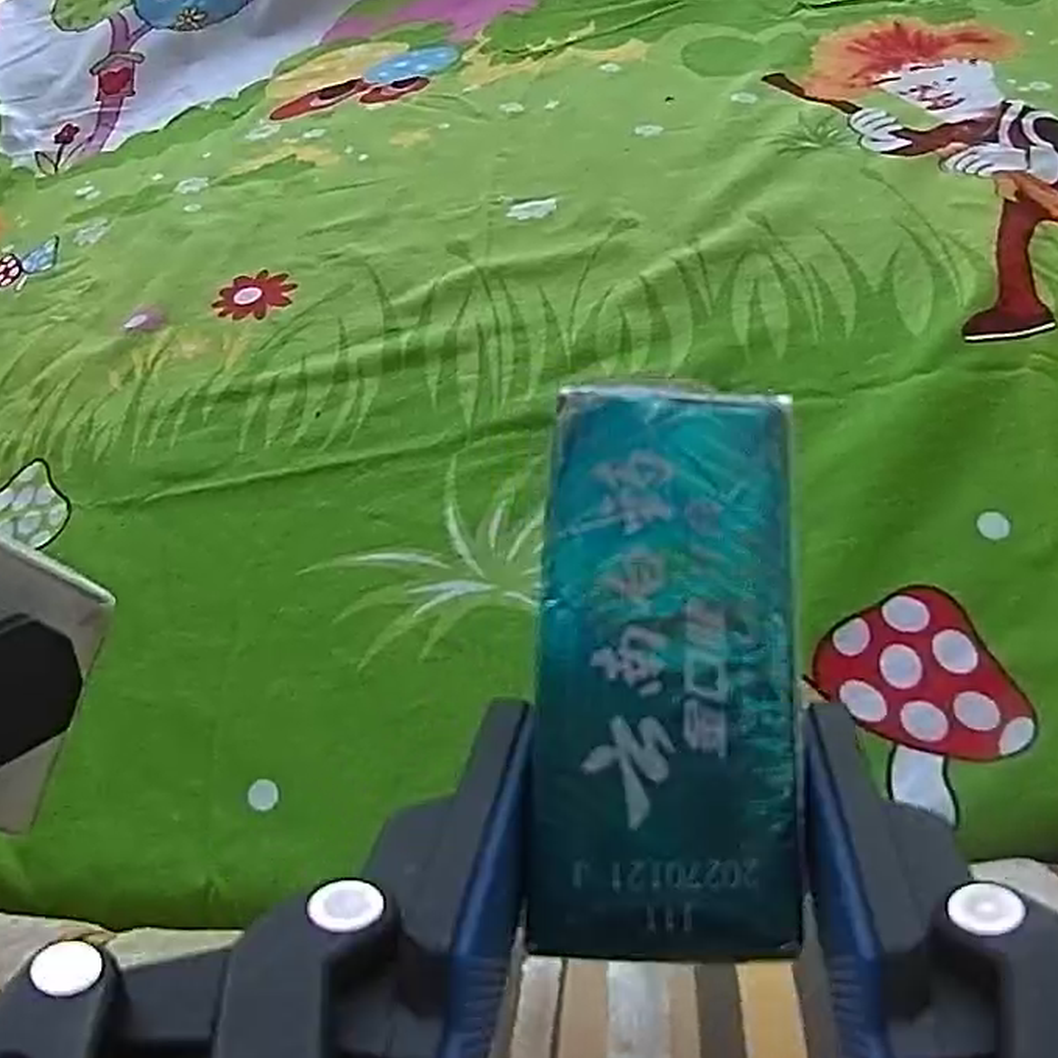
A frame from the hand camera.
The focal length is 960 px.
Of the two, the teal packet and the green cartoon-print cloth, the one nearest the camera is the teal packet.
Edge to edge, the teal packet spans 0.029 m.
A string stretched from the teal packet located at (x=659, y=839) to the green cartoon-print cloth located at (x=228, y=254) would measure 0.392 m.
